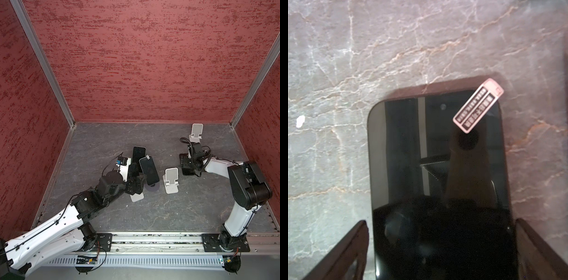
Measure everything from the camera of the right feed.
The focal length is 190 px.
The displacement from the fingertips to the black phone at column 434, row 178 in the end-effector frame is 0.000 m left, 0.020 m up and 0.013 m forward.
